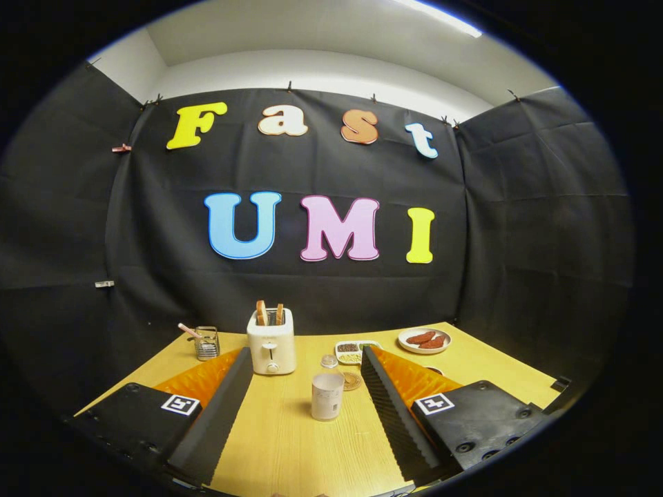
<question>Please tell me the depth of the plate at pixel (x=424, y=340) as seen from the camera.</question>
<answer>Looks like 68.7 centimeters.</answer>
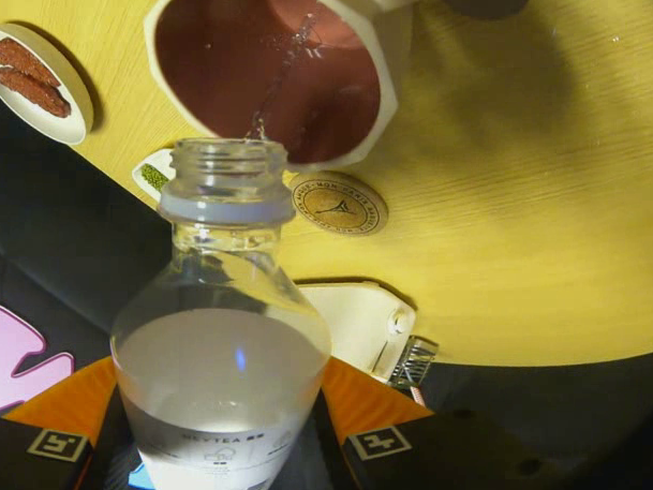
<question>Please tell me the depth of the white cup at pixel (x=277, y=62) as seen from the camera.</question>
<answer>Looks like 14.5 centimeters.</answer>
